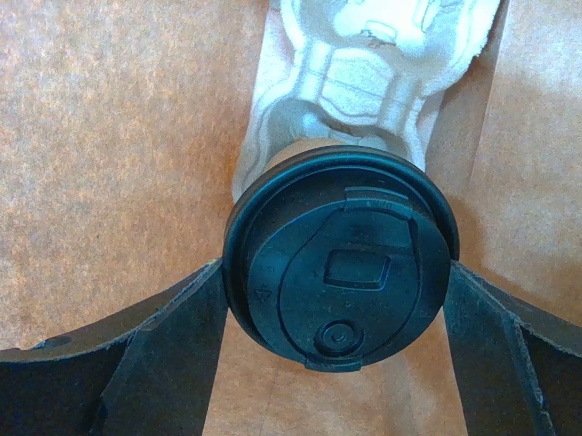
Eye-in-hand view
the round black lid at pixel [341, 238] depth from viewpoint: 11.7 cm
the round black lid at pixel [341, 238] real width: 7.6 cm
